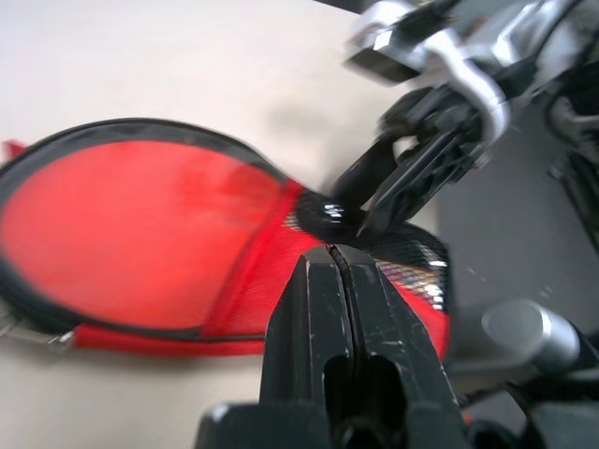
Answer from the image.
I want to know how far the spot at (400,105) is from the camera.
Answer:
About 22.4 cm.
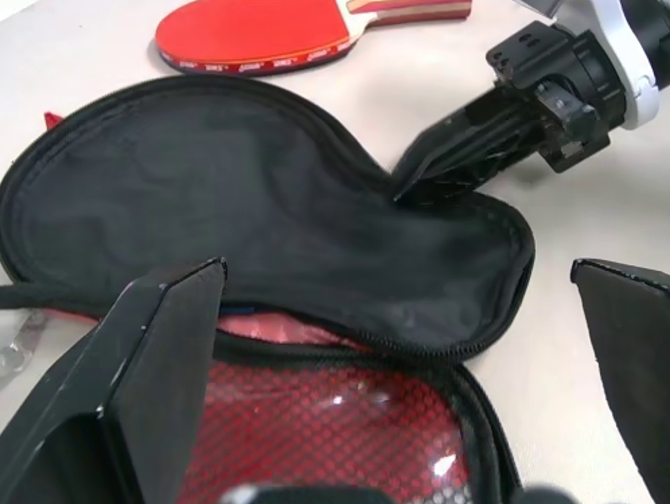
I want to know how far the spot at (642,34) is from the camera.
Answer:
About 21.2 cm.
